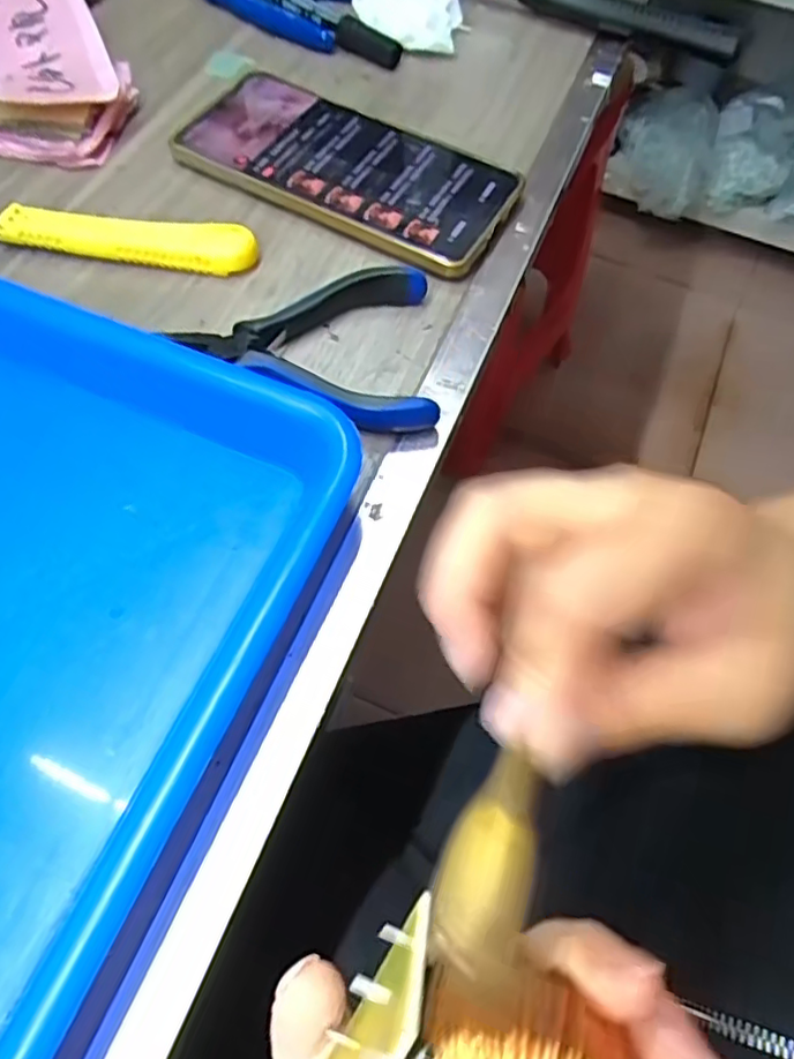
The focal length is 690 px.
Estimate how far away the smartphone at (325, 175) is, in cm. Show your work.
Opposite edges: (204, 108), (496, 231)
Actual span across the view ≈ 15.7 cm
Apparent span = √((496 - 204)² + (231 - 108)²) = 317 px
Depth = focal length × actual span / apparent span = 690 × 15.7 / 317 = 34.2 cm
